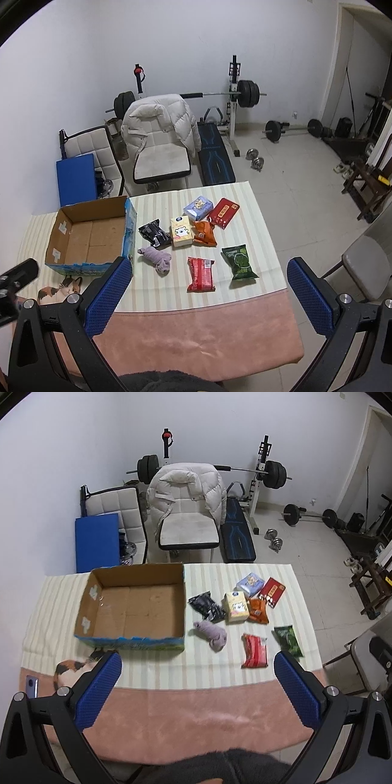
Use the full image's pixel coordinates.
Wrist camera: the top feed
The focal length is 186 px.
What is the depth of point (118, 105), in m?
1.455
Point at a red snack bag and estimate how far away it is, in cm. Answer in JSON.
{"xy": [200, 273], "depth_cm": 52.3}
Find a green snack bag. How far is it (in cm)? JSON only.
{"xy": [239, 262], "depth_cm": 53.0}
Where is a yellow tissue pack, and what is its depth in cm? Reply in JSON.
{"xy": [181, 233], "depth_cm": 59.2}
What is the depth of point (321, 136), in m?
2.301
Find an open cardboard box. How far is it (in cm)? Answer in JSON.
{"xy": [60, 241], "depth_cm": 54.7}
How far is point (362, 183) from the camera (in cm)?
174.1
